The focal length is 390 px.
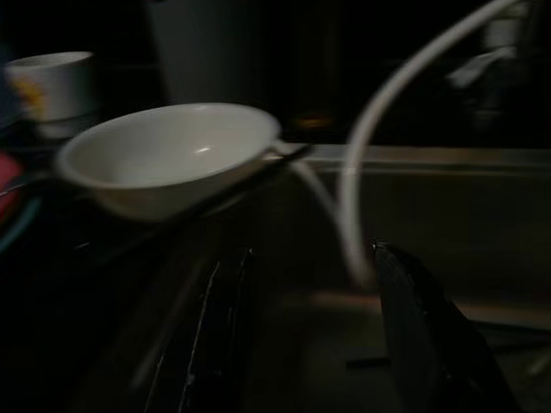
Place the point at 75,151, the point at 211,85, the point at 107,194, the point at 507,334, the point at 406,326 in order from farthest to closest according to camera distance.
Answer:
the point at 507,334 > the point at 211,85 > the point at 75,151 > the point at 107,194 > the point at 406,326

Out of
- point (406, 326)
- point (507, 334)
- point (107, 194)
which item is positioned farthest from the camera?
point (507, 334)

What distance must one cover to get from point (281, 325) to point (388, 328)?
0.392 meters

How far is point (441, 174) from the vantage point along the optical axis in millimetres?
402

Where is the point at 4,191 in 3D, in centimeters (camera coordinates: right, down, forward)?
(-18.5, -1.0, 27.1)

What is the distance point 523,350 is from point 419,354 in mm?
456

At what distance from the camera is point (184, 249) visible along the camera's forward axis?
283 millimetres

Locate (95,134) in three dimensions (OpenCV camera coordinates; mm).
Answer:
(-146, -58, 320)

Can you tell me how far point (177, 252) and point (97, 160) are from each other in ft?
0.338

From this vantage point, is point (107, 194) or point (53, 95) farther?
point (53, 95)

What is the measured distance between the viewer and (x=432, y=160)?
407 millimetres

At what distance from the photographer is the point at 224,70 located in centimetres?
38.3

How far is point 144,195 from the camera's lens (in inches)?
9.21

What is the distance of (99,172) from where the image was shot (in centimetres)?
30.3

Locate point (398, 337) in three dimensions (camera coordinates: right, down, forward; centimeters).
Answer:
(2.7, 2.9, 8.6)

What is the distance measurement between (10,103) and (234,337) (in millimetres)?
537

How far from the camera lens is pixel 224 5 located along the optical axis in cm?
35.1

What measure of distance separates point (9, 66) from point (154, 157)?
22.1cm

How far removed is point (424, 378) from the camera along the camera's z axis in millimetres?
71

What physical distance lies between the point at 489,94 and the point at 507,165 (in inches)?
3.11

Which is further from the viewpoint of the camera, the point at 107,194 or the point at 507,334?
the point at 507,334

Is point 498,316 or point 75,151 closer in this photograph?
point 75,151

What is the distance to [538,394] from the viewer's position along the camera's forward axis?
1.286 ft
